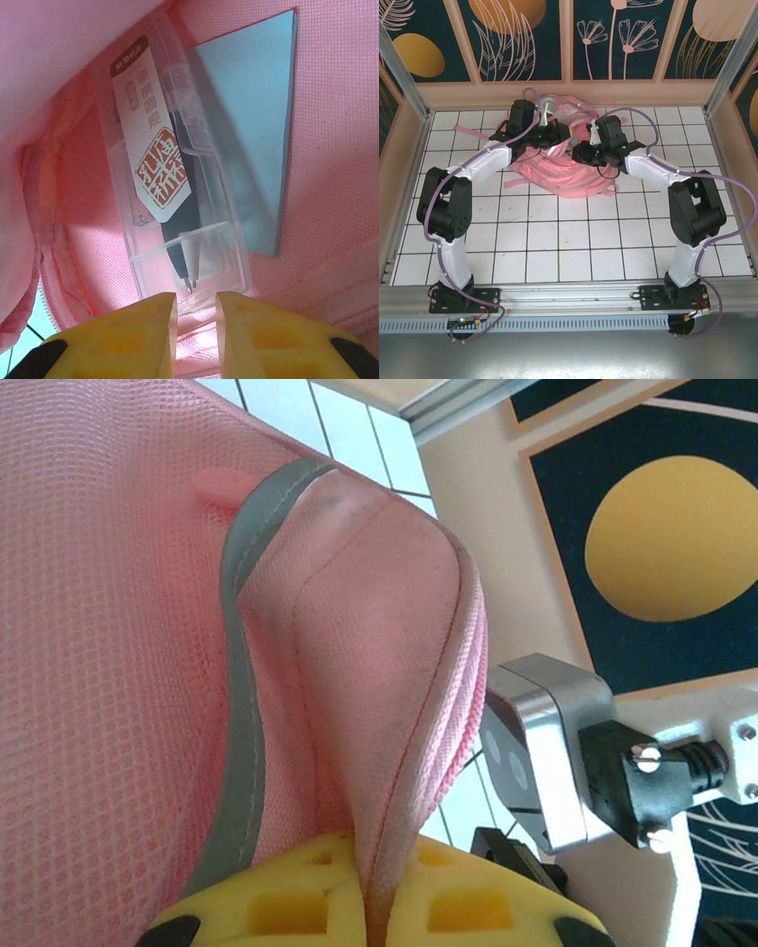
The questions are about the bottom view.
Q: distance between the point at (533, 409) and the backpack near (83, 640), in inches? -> 25.2 in.
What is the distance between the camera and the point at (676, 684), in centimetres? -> 61.3 cm.
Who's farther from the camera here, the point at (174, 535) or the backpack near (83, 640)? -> The point at (174, 535).
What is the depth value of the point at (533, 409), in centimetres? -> 63.9 cm.
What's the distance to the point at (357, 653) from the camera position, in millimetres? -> 106 mm.
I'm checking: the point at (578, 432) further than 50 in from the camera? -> No.
